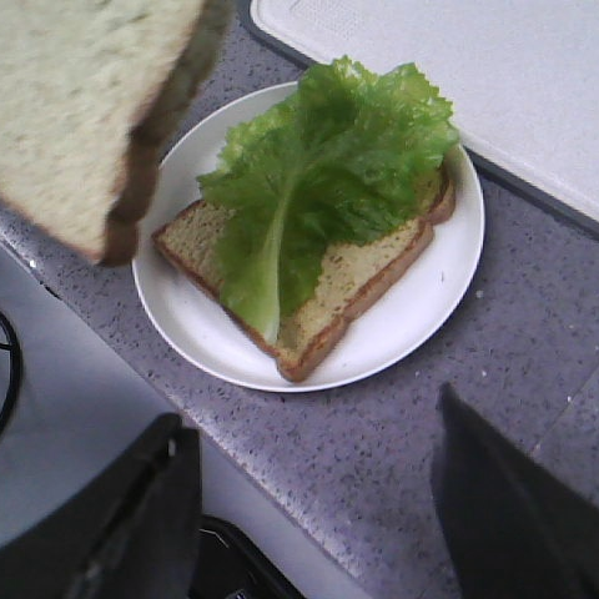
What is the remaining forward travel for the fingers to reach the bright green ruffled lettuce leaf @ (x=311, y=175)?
20 centimetres.
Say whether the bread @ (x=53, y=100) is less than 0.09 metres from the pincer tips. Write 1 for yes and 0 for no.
0
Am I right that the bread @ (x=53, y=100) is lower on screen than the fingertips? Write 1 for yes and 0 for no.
0.
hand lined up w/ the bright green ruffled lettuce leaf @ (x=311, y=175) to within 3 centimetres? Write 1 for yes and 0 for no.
1
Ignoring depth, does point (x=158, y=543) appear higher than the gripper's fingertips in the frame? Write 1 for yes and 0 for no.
0.
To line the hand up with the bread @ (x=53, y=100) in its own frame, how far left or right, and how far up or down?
Left: 8 centimetres and up: 6 centimetres.
